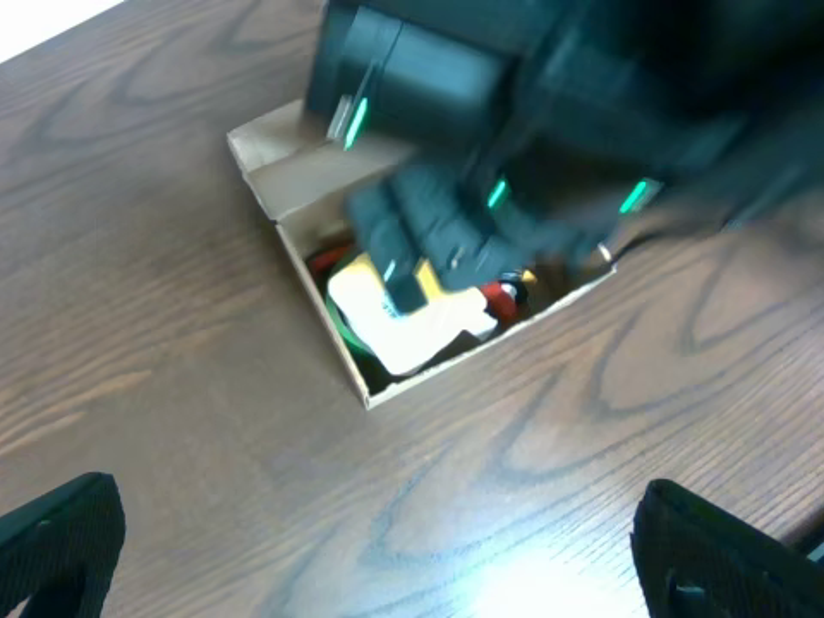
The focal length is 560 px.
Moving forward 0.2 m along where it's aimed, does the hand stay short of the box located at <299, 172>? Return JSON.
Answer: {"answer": true}
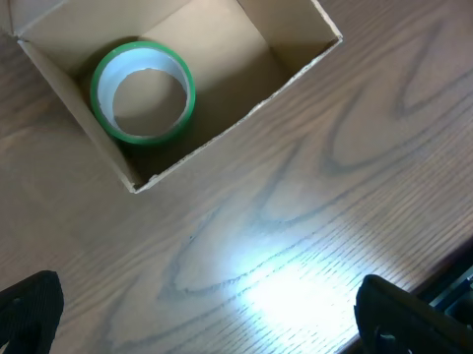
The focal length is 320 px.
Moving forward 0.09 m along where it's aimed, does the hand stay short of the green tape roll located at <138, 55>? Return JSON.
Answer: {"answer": true}
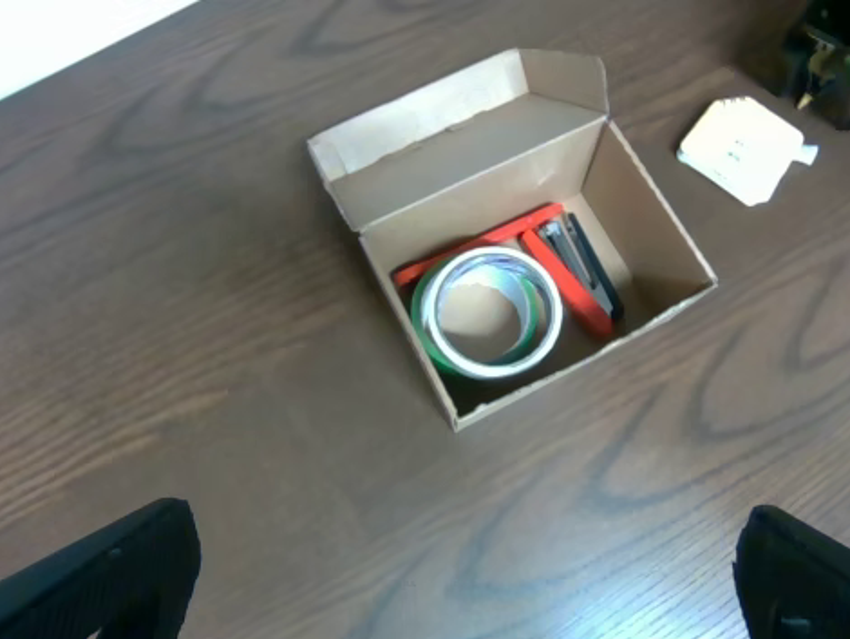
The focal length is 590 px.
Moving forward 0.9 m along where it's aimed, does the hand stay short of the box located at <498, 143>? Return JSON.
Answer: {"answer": false}
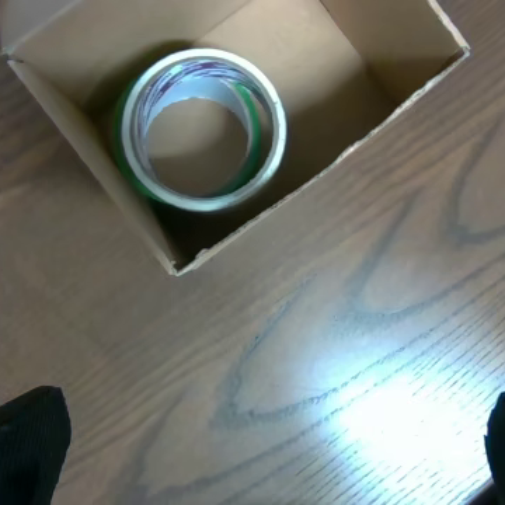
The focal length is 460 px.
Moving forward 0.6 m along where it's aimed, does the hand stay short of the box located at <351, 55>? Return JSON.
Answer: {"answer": false}
